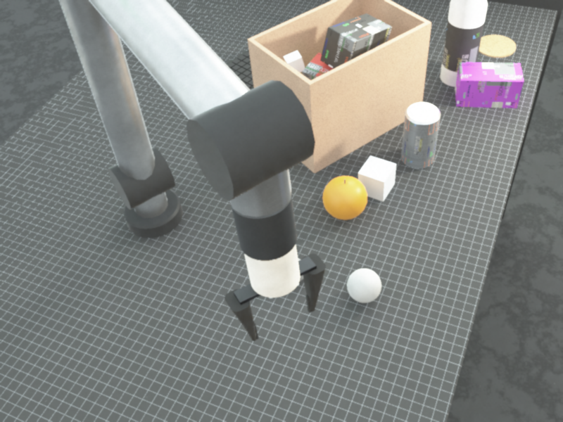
Please tell me the depth of the can seen at (x=420, y=135) as seen from the camera.
(A) 117 centimetres
(B) 255 centimetres
(C) 1213 centimetres
(D) 557 centimetres
Answer: (A)
Depth to the coaster seen at (x=497, y=46), please.
(A) 64 centimetres
(B) 228 centimetres
(C) 98 centimetres
(D) 150 centimetres
Answer: (D)
Find the distance between the box seen at (x=488, y=85) and the camera.
(A) 82 centimetres
(B) 51 centimetres
(C) 131 centimetres
Answer: (C)
Work out whether the spot at pixel (x=533, y=97) or the spot at pixel (x=240, y=361) is the more distant one.
(A) the spot at pixel (x=533, y=97)
(B) the spot at pixel (x=240, y=361)
Answer: (A)
In this picture, how far from the camera is the spot at pixel (x=446, y=74)?
(A) 32 centimetres
(B) 140 centimetres
(C) 67 centimetres
Answer: (B)
